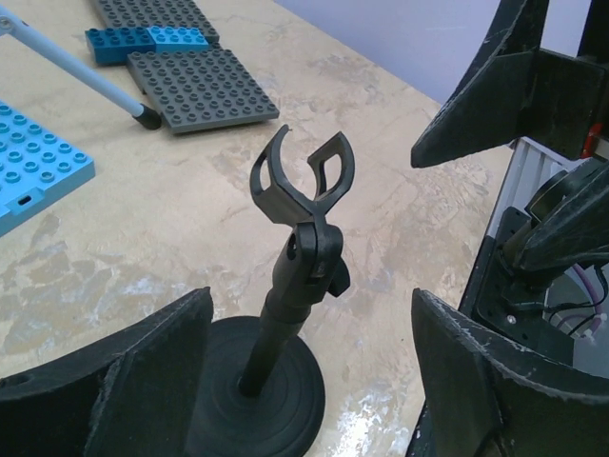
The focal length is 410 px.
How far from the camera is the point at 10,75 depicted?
42.4 cm

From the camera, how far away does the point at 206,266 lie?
1.159ft

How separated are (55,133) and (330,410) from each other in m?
0.35

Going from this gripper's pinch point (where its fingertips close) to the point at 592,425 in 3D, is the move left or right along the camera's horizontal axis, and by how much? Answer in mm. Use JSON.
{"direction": "right", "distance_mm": 31}

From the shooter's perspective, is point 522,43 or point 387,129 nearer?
point 522,43

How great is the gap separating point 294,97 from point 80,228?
0.32 metres

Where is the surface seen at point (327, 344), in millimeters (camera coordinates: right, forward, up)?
(20, 340, -96)

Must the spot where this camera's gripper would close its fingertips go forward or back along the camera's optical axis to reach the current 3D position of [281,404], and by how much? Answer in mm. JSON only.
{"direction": "forward", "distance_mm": 137}

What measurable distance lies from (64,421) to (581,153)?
24.1cm

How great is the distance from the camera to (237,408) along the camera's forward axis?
27.6 centimetres

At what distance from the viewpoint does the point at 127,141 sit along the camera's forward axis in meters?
0.41

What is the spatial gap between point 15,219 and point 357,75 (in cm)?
48.8

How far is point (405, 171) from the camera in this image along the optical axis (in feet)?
1.70

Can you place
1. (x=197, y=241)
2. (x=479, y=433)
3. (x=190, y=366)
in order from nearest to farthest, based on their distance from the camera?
1. (x=479, y=433)
2. (x=190, y=366)
3. (x=197, y=241)

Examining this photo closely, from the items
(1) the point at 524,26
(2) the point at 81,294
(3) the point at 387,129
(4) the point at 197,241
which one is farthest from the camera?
(3) the point at 387,129

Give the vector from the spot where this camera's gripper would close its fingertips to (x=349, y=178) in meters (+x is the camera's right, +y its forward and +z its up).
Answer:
(0.017, 0.025, 0.047)

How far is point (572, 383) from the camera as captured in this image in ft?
0.21

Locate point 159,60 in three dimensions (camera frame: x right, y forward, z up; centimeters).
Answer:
(-16.2, 47.2, 18.9)

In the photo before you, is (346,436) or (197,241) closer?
(346,436)

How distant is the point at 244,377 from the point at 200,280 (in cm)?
10.2

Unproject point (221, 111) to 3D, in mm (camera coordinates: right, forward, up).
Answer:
(-89, 449, 125)

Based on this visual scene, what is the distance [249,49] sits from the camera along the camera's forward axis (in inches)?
23.06

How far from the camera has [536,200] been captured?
375 millimetres

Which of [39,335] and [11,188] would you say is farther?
[11,188]

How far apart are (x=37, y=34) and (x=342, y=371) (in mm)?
343

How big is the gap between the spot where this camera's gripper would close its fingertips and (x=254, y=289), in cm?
21.0

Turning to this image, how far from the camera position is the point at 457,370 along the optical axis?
0.307 ft
